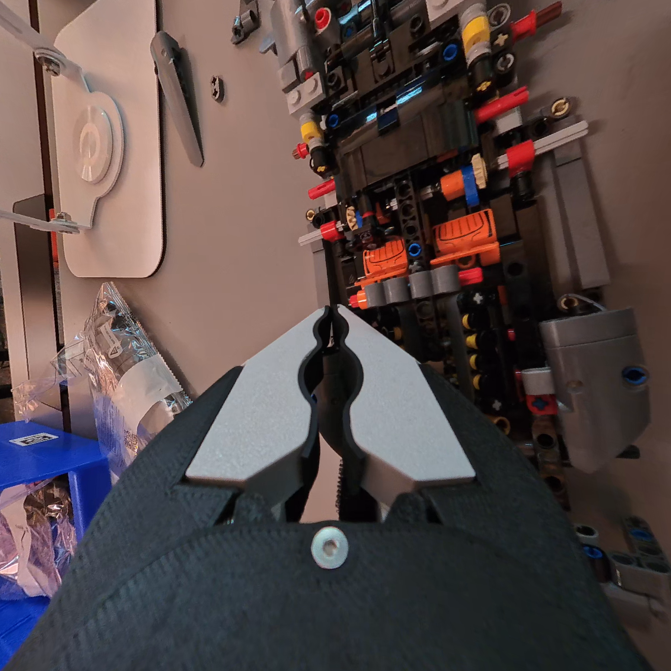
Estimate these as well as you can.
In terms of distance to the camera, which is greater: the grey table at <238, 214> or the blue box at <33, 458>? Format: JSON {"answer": "blue box"}
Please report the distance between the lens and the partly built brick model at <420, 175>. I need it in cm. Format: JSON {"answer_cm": 11.9}
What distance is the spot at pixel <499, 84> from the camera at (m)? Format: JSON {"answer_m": 0.110}
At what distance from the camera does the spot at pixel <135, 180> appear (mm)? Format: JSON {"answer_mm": 251}
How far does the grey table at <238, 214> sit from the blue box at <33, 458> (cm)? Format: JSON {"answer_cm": 29.6}
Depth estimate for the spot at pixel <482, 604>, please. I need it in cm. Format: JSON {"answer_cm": 4.3}
